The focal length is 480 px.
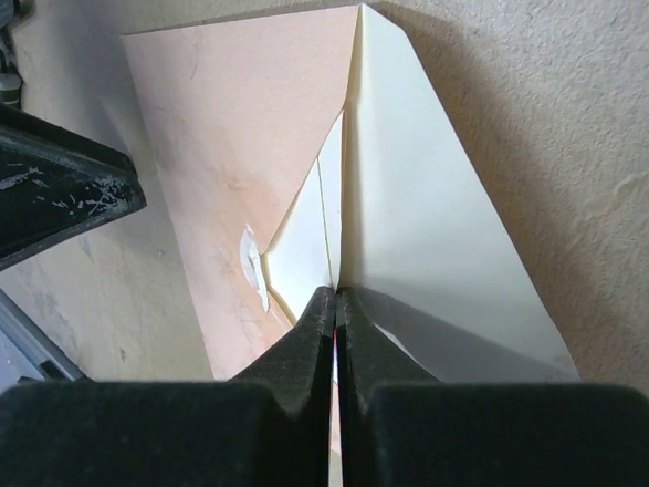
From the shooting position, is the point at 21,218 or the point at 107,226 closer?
the point at 21,218

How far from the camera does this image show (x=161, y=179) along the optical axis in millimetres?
201

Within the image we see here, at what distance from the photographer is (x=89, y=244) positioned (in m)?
0.29

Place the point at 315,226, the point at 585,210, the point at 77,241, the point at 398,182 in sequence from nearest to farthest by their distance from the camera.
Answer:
the point at 585,210 → the point at 398,182 → the point at 315,226 → the point at 77,241

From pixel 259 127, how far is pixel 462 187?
6.7 cm

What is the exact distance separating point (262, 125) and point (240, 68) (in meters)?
0.02

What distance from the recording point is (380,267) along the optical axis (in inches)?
5.21

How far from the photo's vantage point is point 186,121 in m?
0.17

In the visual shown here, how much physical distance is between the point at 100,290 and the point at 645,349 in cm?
30.9

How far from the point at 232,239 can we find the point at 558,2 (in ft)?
0.43

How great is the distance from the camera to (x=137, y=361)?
33.0cm

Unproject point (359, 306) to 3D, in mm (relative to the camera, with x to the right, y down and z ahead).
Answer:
(11, 18, 141)

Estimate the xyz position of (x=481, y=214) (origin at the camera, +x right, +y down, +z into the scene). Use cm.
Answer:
(3.5, -0.7, 10.7)

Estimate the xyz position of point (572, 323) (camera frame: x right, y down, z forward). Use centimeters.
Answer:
(5.6, 1.8, 10.6)

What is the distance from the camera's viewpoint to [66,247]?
326 mm

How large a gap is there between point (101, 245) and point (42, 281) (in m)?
0.17

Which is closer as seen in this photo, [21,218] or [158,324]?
[21,218]

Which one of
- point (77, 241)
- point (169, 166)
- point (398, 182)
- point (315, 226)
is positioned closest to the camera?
point (398, 182)

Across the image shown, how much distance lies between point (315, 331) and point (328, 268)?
3.7cm

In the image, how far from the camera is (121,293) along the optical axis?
29.3 centimetres

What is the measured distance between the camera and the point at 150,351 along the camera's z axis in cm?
30.2

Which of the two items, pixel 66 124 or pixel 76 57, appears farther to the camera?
pixel 66 124

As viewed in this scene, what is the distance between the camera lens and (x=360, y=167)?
4.89 inches
